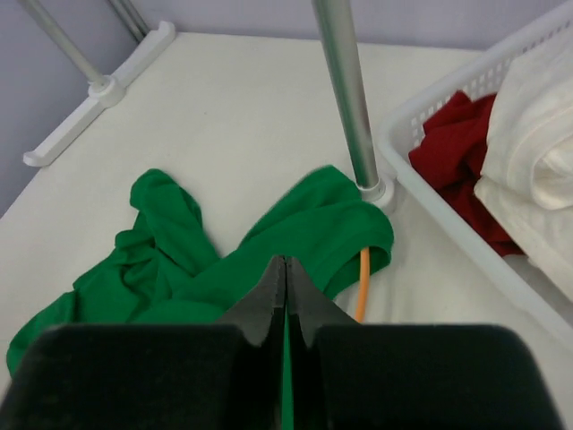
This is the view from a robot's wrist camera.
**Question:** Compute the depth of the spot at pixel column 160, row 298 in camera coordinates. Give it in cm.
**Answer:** 40.9 cm

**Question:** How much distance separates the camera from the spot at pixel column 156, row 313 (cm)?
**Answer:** 36.3 cm

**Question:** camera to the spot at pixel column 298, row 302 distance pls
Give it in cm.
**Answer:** 9.4 cm

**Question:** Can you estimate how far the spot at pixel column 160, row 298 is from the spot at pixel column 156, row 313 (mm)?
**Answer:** 48 mm

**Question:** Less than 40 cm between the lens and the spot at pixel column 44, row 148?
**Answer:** Nope

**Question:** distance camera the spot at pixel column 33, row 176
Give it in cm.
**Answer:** 65.5 cm

